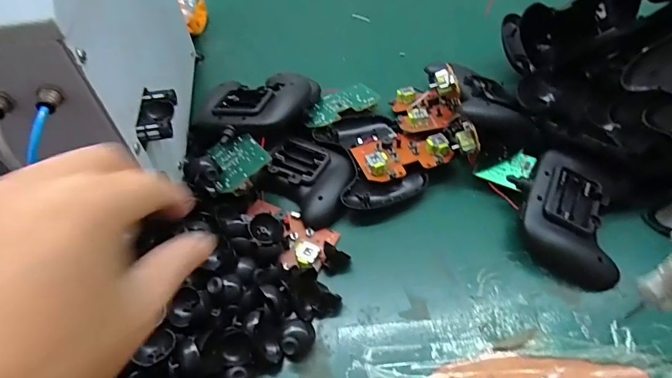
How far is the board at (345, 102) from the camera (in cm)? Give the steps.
Edges: (305, 124), (379, 95)
True size ≈ 8.9 cm
Size in the image = √((379 − 305)² + (124 − 95)²) = 79 px
Focal length ≈ 410 px
Distance from the camera = focal length × true size ÷ size in the image = 410 × 8.9 ÷ 79 = 46.2 cm
